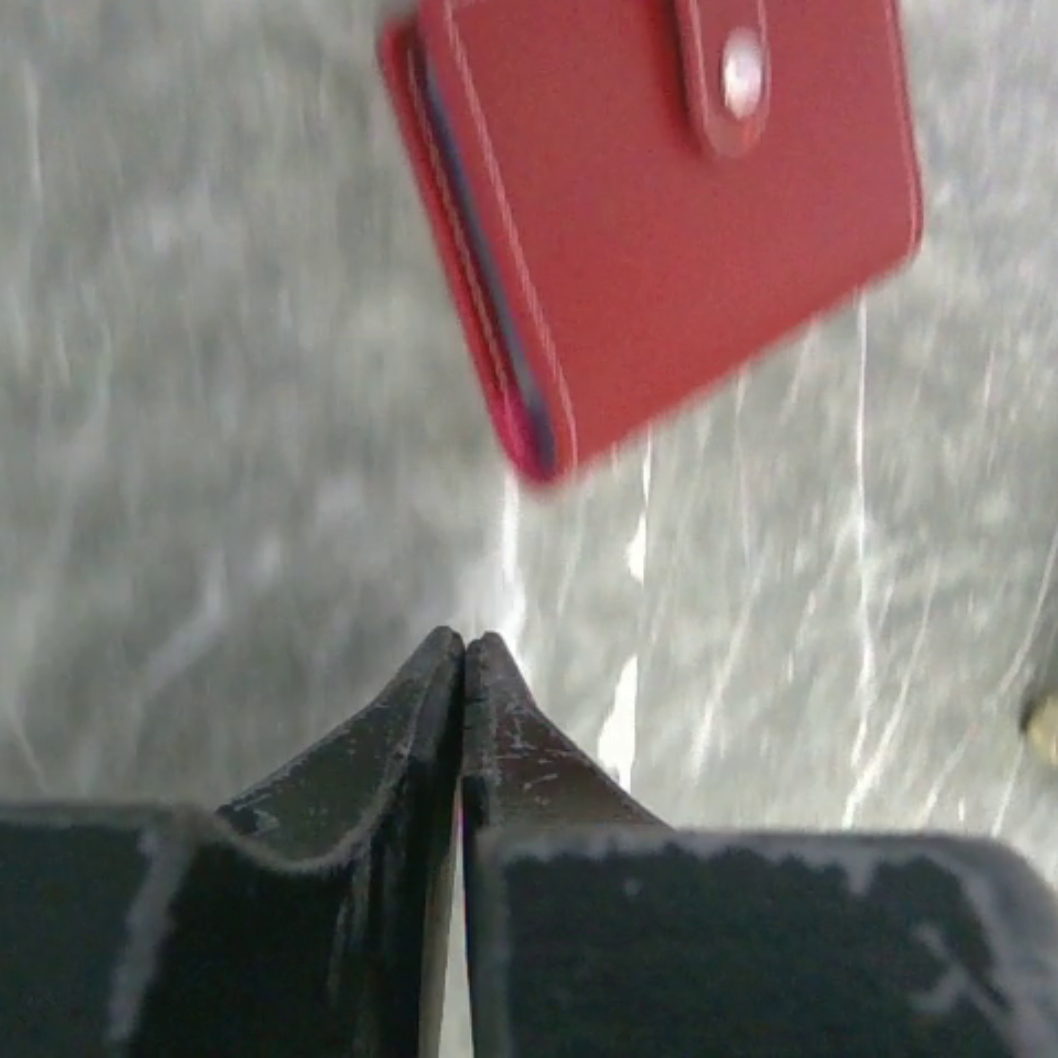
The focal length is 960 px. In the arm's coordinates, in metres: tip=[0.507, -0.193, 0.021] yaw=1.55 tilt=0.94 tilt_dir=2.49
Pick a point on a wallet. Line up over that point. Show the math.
Wallet: pixel (660, 144)
Where the gripper would land: (425, 631)
Offset right in the picture ≈ 0.031 m
Offset up in the picture ≈ 0.078 m
Picture right, in the arm's axes = (cos(yaw), sin(yaw)) = (cos(1.55), sin(1.55)) = (0.021, 1.000)
Picture up, in the arm's axes = (-sin(yaw), cos(yaw)) = (-1.000, 0.021)
Move = offset right × picture right + offset up × picture up = 0.031 × (0.021, 1.000) + 0.078 × (-1.000, 0.021) = (-0.077, 0.033) m
Goal = tip + move = (0.507, -0.193) + (-0.077, 0.033) = (0.430, -0.160) m
Distance to move = √((-0.077)² + 0.033²) = 0.084 m
Lined up already (within 0.02 m)? 0.084 ≥ 0.02, so no
